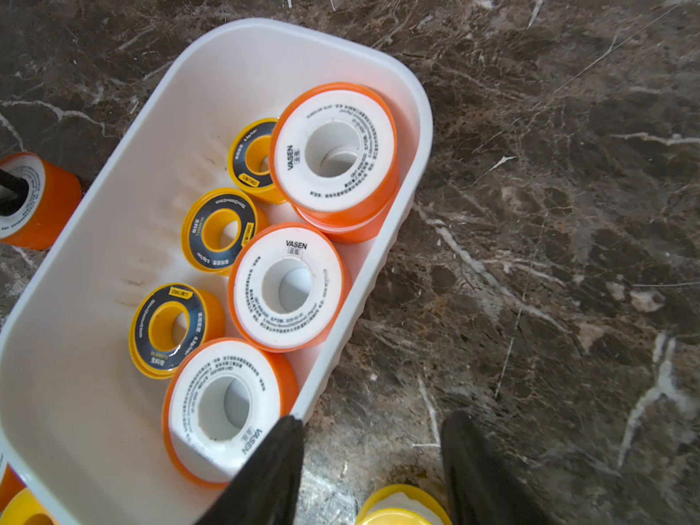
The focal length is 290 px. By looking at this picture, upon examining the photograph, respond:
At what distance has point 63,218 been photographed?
0.255 meters

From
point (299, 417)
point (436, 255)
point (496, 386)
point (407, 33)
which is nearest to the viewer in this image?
point (299, 417)

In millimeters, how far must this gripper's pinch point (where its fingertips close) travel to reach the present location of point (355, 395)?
88

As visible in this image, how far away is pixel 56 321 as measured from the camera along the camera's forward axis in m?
0.183

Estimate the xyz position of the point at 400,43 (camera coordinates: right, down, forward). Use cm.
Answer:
(4.1, -16.2, 22.9)

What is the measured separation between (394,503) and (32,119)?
439 mm

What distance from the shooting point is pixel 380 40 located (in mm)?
235

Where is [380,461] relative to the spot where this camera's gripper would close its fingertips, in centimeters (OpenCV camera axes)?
(1.0, 5.6, 7.3)

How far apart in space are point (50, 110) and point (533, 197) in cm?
43.5

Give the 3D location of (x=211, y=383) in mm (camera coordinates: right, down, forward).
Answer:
(-79, 65, 176)

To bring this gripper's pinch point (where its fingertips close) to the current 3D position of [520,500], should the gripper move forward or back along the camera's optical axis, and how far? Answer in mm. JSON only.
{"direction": "back", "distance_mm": 37}

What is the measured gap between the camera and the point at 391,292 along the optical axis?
7.40 inches

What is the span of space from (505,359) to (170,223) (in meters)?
0.238

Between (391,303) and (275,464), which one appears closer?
(275,464)

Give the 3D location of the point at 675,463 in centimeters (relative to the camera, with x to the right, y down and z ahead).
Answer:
(16.3, 9.4, 13.5)

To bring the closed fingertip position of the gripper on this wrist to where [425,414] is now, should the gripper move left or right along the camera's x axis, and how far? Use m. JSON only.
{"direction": "right", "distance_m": 0.036}

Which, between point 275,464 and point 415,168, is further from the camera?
point 415,168

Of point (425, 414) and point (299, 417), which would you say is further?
point (425, 414)

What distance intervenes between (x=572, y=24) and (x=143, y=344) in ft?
1.177

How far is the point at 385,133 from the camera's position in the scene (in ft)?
0.504

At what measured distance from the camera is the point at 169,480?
162 mm

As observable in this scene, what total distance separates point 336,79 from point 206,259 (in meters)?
0.136

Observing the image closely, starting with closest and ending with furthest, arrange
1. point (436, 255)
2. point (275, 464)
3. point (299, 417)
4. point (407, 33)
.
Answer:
point (275, 464)
point (299, 417)
point (436, 255)
point (407, 33)

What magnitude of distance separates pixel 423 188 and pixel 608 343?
0.448 feet

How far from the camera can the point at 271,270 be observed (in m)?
0.185

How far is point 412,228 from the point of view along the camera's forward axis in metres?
0.194

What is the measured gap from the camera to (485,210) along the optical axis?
0.185 meters
